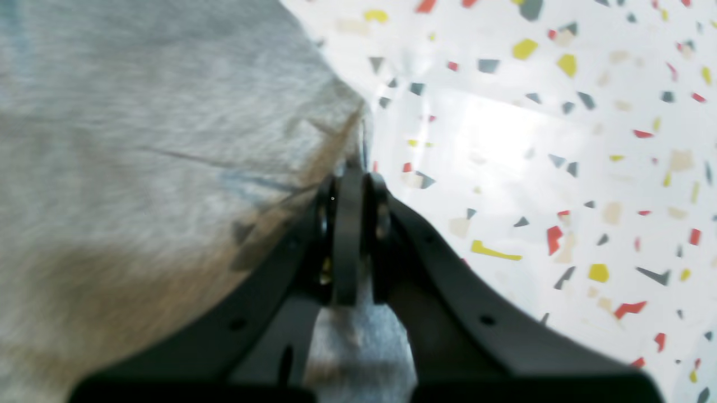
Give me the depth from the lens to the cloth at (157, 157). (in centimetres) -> 13.4 centimetres.
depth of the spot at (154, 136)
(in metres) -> 0.133 metres.
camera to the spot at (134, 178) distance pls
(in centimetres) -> 13.3 centimetres.
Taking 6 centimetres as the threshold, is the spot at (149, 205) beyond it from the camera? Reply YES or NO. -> YES.
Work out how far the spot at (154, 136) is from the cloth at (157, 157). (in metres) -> 0.009 metres.
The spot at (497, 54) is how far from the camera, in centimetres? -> 16.1 centimetres.
